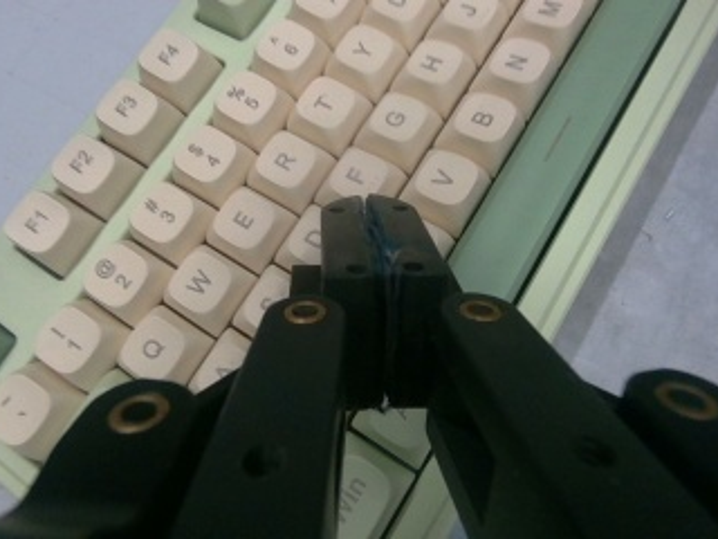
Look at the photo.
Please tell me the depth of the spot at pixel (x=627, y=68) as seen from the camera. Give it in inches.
around 4.8 inches

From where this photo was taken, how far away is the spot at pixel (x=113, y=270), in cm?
around 11.7 centimetres

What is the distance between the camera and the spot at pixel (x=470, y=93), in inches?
around 5.0 inches

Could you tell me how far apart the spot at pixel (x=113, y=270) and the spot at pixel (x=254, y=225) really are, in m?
around 0.036 metres

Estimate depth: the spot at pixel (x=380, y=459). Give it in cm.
around 10.3 centimetres

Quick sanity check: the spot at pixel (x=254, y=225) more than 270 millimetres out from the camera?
no

